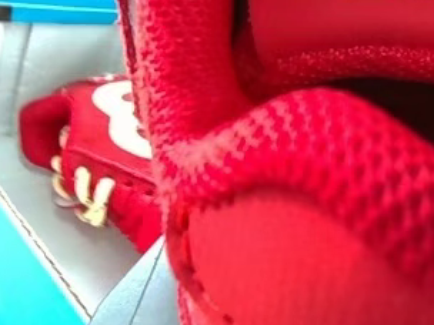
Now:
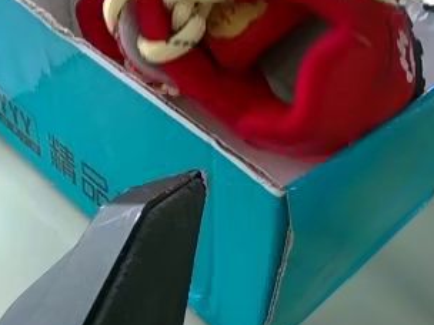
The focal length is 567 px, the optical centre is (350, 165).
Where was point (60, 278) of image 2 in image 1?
on the gripper
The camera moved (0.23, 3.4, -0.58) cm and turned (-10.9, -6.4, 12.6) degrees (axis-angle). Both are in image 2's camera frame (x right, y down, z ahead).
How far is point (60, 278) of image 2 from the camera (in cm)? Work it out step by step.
In image 1: it moves with the camera, so can't triangulate
Depth by eye ≈ 6.6 cm
